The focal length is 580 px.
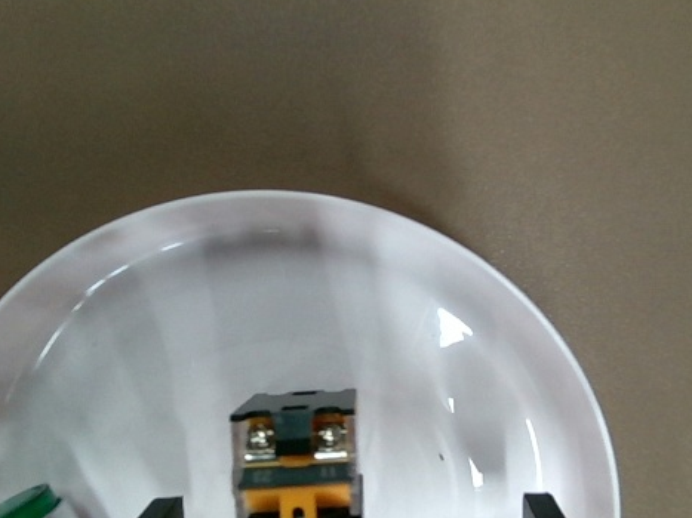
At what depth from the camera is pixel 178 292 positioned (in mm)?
155

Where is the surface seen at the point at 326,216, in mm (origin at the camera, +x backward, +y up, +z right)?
(-144, 10, -5)

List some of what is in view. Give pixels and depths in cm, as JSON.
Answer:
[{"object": "white plate", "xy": [403, 324], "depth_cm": 15.5}, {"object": "orange switch", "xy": [295, 508], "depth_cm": 12.6}]

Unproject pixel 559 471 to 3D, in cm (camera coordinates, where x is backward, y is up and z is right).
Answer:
(-15.4, -6.0, 6.0)

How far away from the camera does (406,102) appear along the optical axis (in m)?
0.155

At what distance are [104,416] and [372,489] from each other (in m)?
0.077

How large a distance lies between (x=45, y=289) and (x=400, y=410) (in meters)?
0.097

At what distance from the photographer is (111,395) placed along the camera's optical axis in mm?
160

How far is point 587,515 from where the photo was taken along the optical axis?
0.495ft

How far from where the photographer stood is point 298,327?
15.7cm

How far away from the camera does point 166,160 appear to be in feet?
0.521

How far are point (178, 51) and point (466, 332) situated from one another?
0.347 ft

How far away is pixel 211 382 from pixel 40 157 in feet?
0.246

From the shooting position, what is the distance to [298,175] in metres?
0.158

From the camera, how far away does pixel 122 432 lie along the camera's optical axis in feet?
0.528
